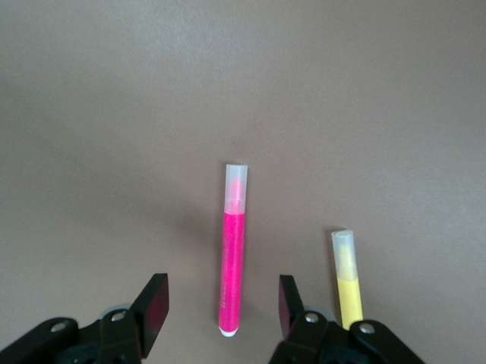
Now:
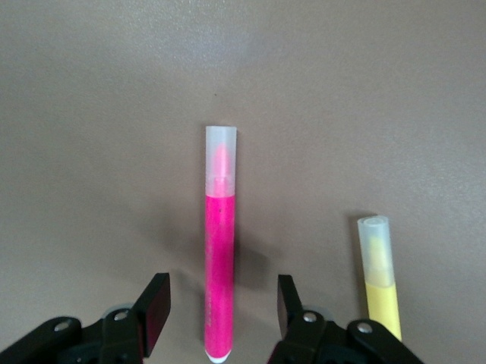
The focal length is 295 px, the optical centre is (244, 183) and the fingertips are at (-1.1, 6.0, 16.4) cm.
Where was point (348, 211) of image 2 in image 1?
[325, 225]
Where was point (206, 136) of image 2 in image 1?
[226, 171]
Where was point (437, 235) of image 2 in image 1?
[388, 244]
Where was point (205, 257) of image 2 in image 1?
[222, 256]
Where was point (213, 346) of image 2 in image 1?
[226, 323]
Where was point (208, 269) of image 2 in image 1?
[224, 266]
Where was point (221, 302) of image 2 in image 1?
[233, 290]
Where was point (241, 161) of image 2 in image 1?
[249, 189]
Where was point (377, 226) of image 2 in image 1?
[345, 237]
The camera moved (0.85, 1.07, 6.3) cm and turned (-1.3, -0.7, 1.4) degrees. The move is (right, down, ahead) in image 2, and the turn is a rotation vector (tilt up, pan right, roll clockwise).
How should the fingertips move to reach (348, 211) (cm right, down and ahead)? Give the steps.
Match in image 1: (325, 225)
Lens distortion: small
Without the rotation = (325, 225) rotated by (1.3, 0.7, -1.4) degrees = (330, 216)
Disparity in x = 330 − 348 = -18 px
Pixels from centre = 330 − 244 = 86 px
Depth = (focal length × move right − pixels from centre × move ahead) ÷ disparity = (295 × 0.85 − 86 × 6.3) ÷ (-18) = (250.75 − 541.8) ÷ (-18) = -291.05 ÷ (-18) = 16.2 cm
Right of the camera = (x − centre x) × depth ÷ focal length = (348 − 244) × 16.2 ÷ 295 = 5.7 cm
Down from the camera = (y − centre y) × depth ÷ focal length = (211 − 183) × 16.2 ÷ 295 = 1.5 cm
From the fingertips = (right, down, depth) − fingertips = (5.7, 1.5, 16.2) − (-1.1, 6.0, 16.4) = (6.8, -4.5, -0.2) cm
Between the fingers? no
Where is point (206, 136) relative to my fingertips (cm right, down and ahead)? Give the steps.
Match in image 1: (226, 171)
Lens distortion: small
Without the rotation = (226, 171) rotated by (1.3, 0.7, -1.4) degrees = (229, 165)
Disparity in y = 165 − 136 = 29 px
Pixels from centre = 165 − 183 = -18 px
Depth = (focal length × move down − pixels from centre × move ahead) ÷ disparity = (295 × 1.07 − (-18) × 6.3) ÷ 29 = (315.65 − (-113.4)) ÷ 29 = 429.05 ÷ 29 = 14.8 cm
Right of the camera = (x − centre x) × depth ÷ focal length = (206 − 244) × 14.8 ÷ 295 = -1.9 cm
Down from the camera = (y − centre y) × depth ÷ focal length = (136 − 183) × 14.8 ÷ 295 = -2.4 cm
From the fingertips = (right, down, depth) − fingertips = (-1.9, -2.4, 14.8) − (-1.1, 6.0, 16.4) = (-0.8, -8.4, -1.6) cm
Between the fingers? no
